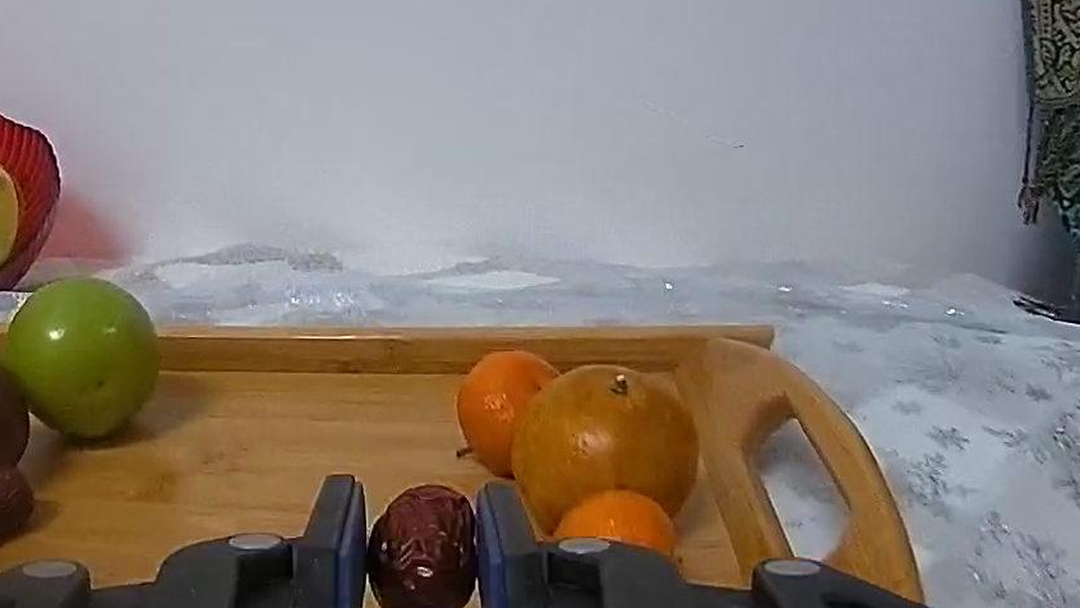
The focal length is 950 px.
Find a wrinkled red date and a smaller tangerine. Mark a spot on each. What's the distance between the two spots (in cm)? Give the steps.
Wrinkled red date: at (421, 546), depth ≈ 12.8 cm
Smaller tangerine: at (493, 396), depth ≈ 29.7 cm
Offset in the image plane ≈ 2.2 cm
Depth offset = 29.7 - 12.8 = 16.9 cm
Straight-line distance = √(offset in the image plane² + depth offset²) = √(2.2² + 16.9²) = 17.0 cm
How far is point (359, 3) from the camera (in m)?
0.649
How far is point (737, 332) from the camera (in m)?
0.373
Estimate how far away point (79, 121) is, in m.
0.690
